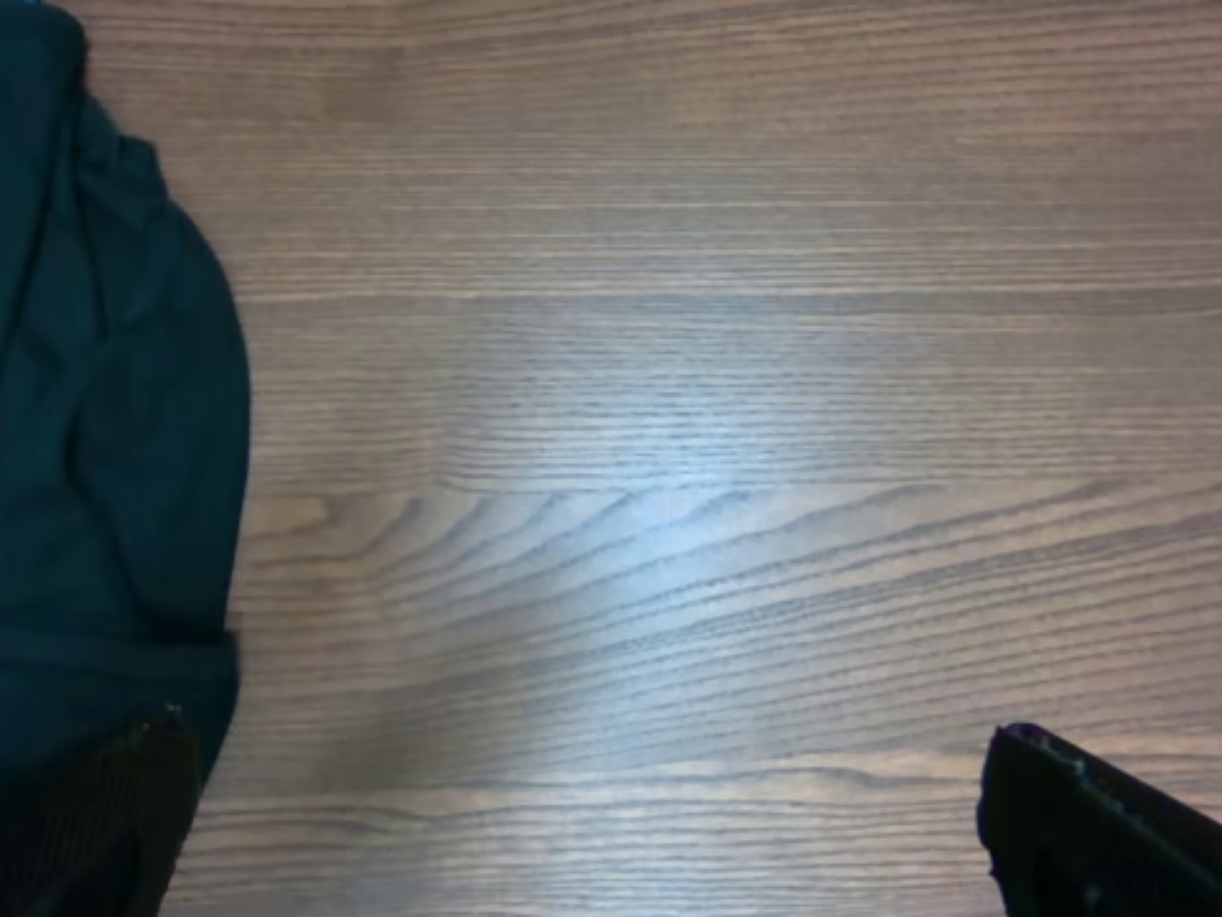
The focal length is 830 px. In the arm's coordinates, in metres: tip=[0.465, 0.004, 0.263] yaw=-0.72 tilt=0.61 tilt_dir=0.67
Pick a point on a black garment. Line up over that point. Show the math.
Black garment: at (16, 393)
Where the gripper would land: (513, 622)
Offset right in the picture ~ -0.193 m
Offset up in the picture ~ 0.088 m
Picture right, in the arm's axes = (cos(yaw), sin(yaw)) = (cos(-0.72), sin(-0.72)) = (0.752, -0.659)
Picture up, in the arm's axes = (-sin(yaw), cos(yaw)) = (0.659, 0.752)
Move = offset right * picture right + offset up * picture up = -0.193 * (0.752, -0.659) + 0.088 * (0.659, 0.752) = (-0.087, 0.193) m
Target = tip + move = (0.465, 0.004) + (-0.087, 0.193) = (0.378, 0.197) m
Length of the move = sqrt((-0.087)**2 + 0.193**2) = 0.212 m
Lined up already (within 0.02 m)? 0.212 >= 0.02, so no
